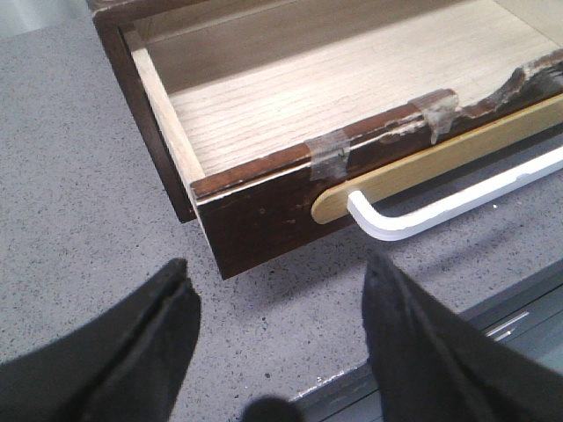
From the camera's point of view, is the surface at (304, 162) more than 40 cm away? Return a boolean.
False
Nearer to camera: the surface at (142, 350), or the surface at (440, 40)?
The surface at (142, 350).
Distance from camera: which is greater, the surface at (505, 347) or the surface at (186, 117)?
The surface at (186, 117).
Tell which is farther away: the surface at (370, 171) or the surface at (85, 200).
The surface at (85, 200).
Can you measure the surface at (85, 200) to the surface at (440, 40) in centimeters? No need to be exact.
Approximately 36 cm.
